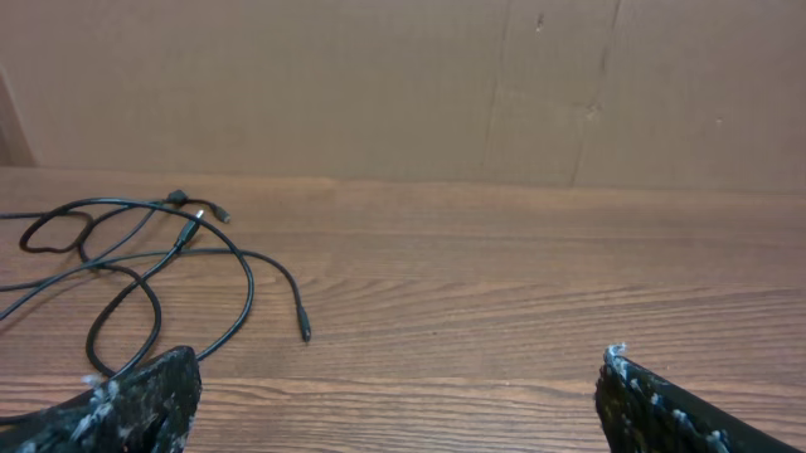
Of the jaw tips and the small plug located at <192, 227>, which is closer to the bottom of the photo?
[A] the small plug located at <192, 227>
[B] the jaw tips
B
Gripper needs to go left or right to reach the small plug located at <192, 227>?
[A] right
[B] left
B
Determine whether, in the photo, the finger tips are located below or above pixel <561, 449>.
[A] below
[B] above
B
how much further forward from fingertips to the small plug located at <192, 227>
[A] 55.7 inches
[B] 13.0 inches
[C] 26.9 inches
B
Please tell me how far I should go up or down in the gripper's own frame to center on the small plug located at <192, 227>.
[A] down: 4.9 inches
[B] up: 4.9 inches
A
